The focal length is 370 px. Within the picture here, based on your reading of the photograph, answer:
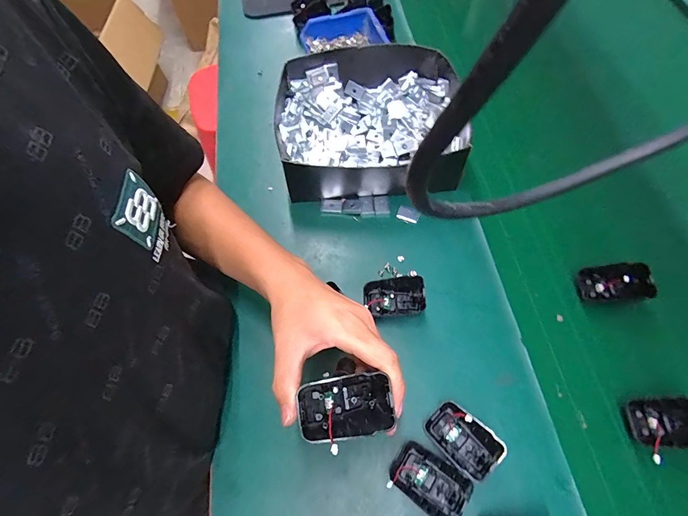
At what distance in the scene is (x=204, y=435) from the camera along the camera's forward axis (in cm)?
32.6

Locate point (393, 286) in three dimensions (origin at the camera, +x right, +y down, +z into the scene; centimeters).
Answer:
(5.7, 3.4, 42.6)

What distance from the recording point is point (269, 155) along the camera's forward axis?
1.761 ft

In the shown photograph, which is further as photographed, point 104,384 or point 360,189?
point 360,189

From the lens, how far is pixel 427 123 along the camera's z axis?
0.53 m

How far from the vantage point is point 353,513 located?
347 millimetres

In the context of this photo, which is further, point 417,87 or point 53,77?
point 417,87

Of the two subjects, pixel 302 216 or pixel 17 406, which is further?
pixel 302 216

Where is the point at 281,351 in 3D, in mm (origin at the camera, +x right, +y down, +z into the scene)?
(-48, 72, 284)

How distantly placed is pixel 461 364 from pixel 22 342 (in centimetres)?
37.1

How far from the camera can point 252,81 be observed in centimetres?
63.7

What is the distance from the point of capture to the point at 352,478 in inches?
14.15

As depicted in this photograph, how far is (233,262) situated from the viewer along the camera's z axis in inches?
13.93

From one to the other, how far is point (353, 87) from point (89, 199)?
0.45 meters

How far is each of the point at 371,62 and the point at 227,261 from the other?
0.38 metres

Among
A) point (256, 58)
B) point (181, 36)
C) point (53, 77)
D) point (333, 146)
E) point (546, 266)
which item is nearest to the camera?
point (53, 77)

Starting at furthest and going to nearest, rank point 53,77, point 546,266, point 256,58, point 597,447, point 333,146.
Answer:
point 256,58
point 333,146
point 546,266
point 597,447
point 53,77

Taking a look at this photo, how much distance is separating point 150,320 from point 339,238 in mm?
277

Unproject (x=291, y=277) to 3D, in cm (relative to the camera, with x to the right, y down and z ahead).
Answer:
(-4.7, 1.7, 32.3)

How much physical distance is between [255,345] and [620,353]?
0.41 m

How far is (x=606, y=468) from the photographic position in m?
0.36

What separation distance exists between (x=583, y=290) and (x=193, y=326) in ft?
1.40

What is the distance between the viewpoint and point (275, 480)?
1.189 feet
